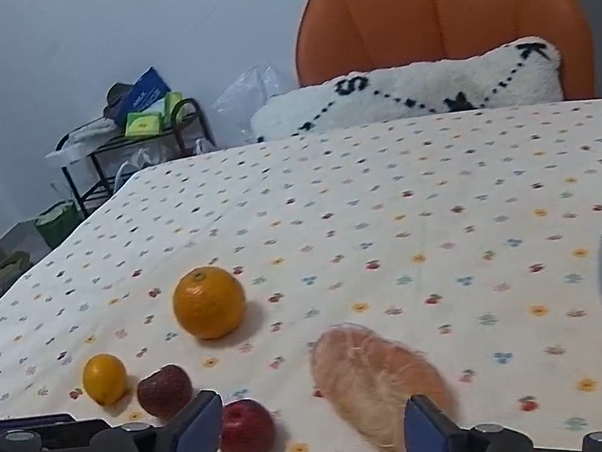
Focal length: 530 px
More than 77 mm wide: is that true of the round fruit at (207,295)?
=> No.
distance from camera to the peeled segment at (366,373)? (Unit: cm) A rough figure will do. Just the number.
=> 21
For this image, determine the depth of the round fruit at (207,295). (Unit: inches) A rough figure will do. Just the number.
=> 10
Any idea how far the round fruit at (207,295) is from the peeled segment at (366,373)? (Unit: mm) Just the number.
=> 98
